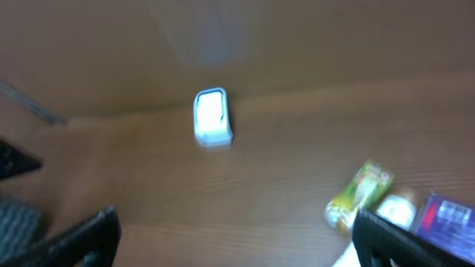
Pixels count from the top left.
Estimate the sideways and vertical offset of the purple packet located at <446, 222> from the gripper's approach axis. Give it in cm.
31.5 centimetres right; 20.0 centimetres down.
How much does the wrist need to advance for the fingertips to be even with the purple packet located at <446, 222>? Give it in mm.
200 millimetres.
